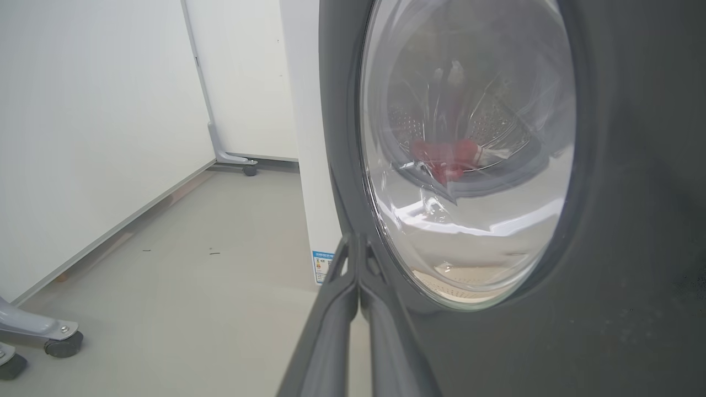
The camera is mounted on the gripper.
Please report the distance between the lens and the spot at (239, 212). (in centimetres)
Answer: 91.8 centimetres
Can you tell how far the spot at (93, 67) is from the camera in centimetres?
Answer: 66.4 centimetres
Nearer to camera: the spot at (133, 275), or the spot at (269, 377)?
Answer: The spot at (269, 377)
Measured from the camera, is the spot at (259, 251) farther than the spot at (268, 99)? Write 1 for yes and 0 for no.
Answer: 0
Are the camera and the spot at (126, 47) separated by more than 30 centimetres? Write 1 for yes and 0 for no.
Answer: 1
